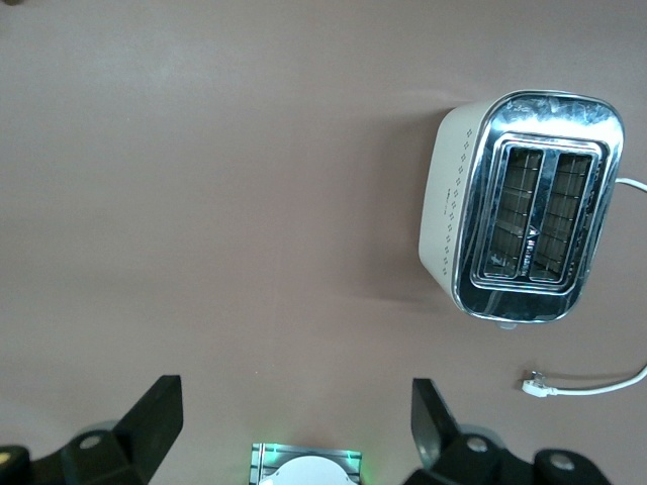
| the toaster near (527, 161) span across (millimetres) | 211 |
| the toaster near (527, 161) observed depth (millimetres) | 416 |
